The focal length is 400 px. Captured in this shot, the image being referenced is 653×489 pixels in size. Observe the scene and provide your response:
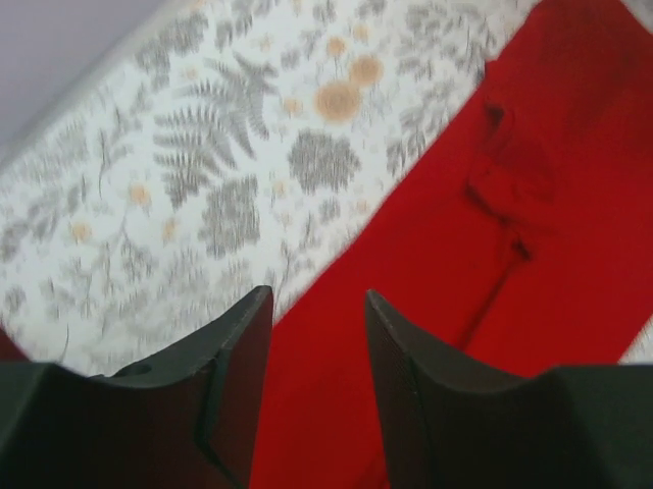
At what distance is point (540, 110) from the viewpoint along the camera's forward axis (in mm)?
338

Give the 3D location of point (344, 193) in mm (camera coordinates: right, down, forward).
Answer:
(22, -46, 334)

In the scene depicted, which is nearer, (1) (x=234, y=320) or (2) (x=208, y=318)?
(1) (x=234, y=320)

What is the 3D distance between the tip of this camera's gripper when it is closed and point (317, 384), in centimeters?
16.8

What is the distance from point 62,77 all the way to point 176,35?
11.2 centimetres

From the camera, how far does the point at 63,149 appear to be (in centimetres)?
35.0

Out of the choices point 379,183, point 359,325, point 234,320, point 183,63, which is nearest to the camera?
point 234,320

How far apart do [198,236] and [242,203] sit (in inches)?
1.79

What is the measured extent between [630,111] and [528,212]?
0.124 meters

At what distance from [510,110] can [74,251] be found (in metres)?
0.386

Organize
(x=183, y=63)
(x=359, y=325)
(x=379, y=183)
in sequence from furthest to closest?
1. (x=183, y=63)
2. (x=379, y=183)
3. (x=359, y=325)

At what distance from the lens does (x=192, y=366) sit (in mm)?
76

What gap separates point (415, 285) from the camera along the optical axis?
0.307 metres

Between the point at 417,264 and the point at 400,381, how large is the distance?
238mm

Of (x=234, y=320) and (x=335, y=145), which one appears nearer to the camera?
(x=234, y=320)

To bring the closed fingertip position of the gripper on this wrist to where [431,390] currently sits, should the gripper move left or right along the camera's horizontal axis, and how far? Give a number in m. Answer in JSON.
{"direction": "right", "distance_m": 0.019}

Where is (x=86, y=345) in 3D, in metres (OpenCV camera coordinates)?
(-0.183, 0.077, 0.313)

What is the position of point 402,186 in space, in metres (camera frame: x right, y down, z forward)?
(0.069, -0.050, 0.330)

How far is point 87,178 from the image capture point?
0.343 m

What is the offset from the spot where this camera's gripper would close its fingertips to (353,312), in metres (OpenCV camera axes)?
(0.028, 0.031, 0.155)

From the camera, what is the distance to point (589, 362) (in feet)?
0.961

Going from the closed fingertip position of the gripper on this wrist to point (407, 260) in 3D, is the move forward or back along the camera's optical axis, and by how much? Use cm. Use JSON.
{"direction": "forward", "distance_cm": 16.2}

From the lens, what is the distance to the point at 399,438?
3.25 inches

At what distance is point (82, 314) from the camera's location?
318 mm

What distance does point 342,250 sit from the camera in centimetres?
32.4

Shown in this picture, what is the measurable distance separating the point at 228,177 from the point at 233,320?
251mm
